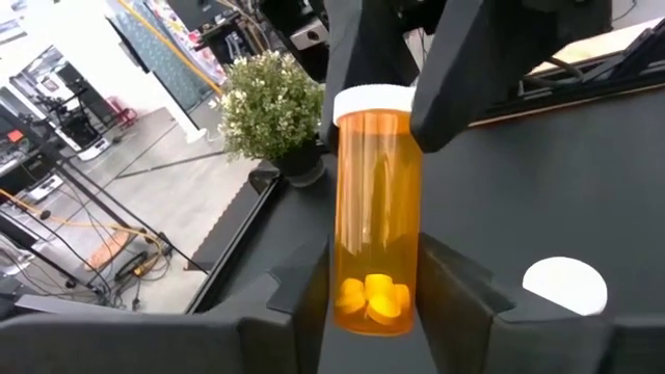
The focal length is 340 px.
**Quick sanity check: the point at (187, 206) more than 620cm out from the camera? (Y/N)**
N

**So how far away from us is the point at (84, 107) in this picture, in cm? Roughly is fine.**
Around 452cm

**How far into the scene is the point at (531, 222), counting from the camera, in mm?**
Around 337mm

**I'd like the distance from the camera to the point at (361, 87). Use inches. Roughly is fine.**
Around 4in

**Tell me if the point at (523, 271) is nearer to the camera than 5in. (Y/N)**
N

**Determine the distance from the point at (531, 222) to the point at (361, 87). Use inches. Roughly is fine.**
Around 13in

